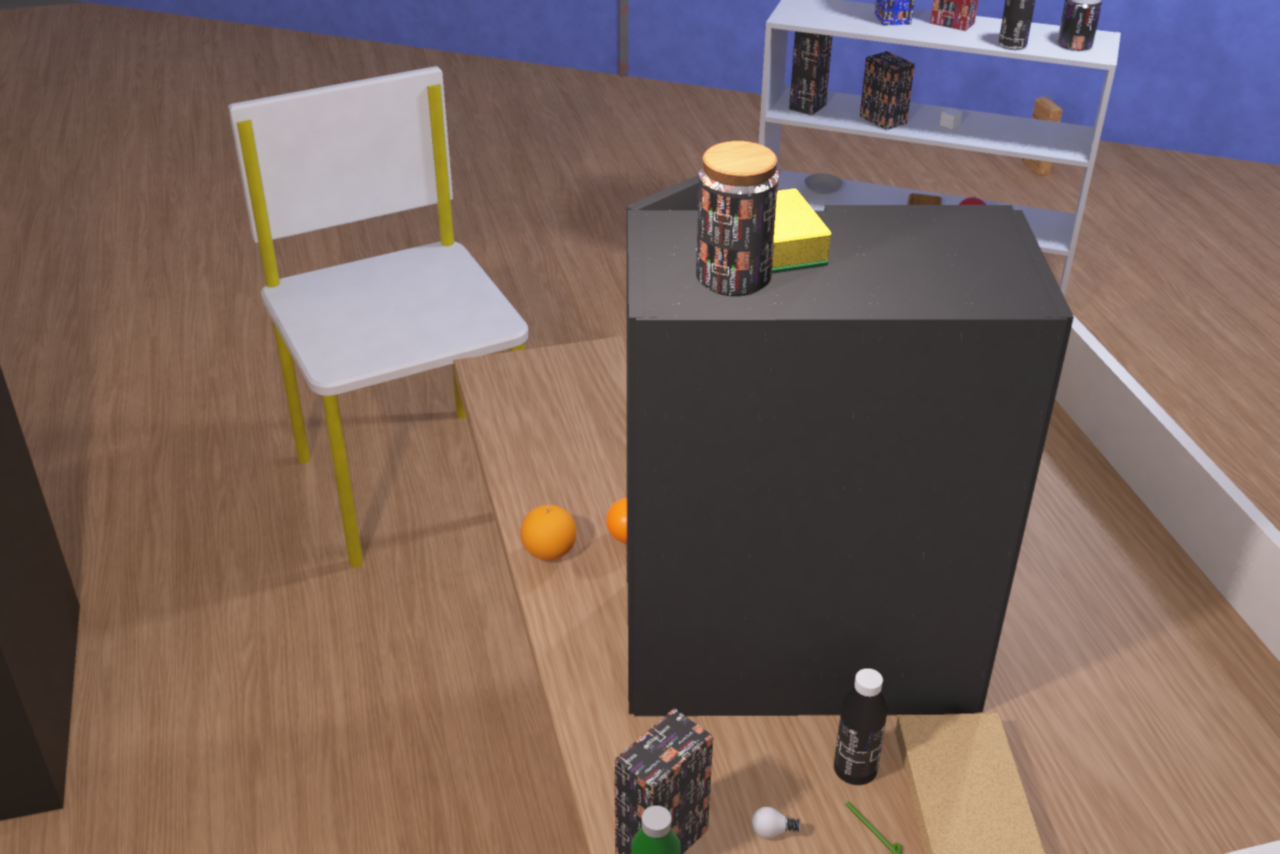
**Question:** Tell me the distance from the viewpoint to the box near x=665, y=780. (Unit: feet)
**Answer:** 4.8

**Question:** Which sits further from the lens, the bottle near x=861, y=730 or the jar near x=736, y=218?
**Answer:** bottle

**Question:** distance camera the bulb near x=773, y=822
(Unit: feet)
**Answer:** 5.2

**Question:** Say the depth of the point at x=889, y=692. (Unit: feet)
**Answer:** 5.6

